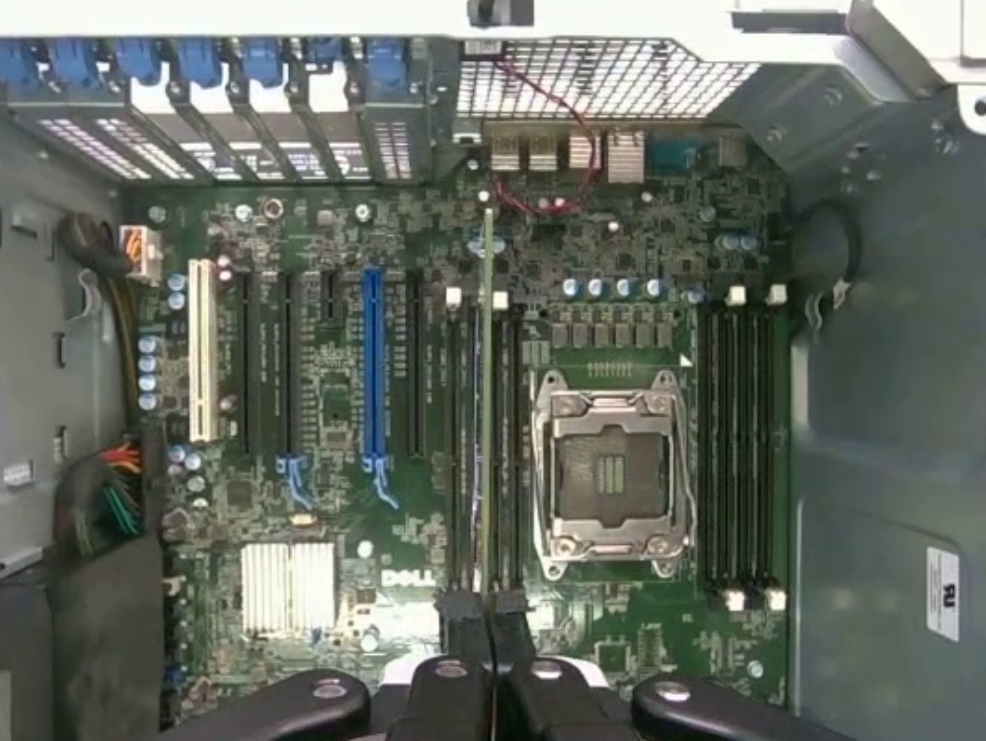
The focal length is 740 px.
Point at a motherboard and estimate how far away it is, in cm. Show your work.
Location: (419, 393)
Endpoints: (166, 433), (787, 414)
Span in pixels = √((787 − 166)² + (433 − 414)²) = 621 px
Real span ≈ 30.6 cm
Distance from the camera = focal length × real span ÷ span in pixels = 740 × 30.6 ÷ 621 = 36.5 cm
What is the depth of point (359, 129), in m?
0.28
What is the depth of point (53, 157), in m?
0.29
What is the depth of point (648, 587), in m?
0.36
